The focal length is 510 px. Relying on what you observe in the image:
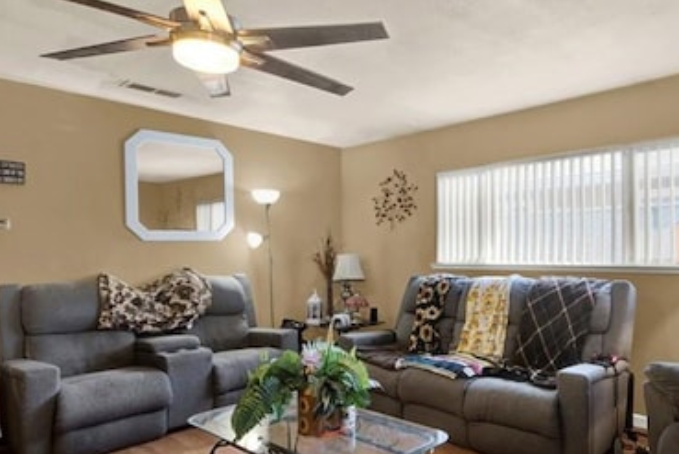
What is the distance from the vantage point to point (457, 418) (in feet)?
9.58

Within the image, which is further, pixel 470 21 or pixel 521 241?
pixel 521 241

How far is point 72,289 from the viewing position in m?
3.84

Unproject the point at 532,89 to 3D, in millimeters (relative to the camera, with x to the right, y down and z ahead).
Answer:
(1368, -963, 3414)

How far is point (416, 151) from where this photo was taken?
4787 millimetres

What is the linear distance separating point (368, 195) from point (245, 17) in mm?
2823

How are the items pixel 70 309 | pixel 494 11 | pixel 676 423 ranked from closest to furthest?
pixel 676 423 → pixel 494 11 → pixel 70 309

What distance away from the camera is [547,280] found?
3.30 m

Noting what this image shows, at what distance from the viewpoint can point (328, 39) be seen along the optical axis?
2051 mm

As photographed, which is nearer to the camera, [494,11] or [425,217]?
[494,11]

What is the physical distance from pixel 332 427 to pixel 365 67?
2.13m

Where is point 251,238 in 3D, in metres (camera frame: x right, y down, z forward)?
(-0.74, 0.12, 4.81)

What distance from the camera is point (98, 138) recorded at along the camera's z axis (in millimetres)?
4179

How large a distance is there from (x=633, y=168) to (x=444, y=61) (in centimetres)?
149

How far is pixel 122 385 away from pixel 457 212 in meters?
2.81

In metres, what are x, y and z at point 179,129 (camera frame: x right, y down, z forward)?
(-1.25, -0.78, 4.55)

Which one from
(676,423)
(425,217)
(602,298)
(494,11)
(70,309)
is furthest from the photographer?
(425,217)

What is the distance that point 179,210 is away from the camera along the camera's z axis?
451 cm

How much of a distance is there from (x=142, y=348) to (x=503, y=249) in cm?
280

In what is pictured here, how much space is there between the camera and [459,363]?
10.3ft

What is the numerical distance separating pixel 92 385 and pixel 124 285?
35.9 inches

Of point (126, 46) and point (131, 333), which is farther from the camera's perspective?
point (131, 333)

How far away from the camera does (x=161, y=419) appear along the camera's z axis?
349 cm
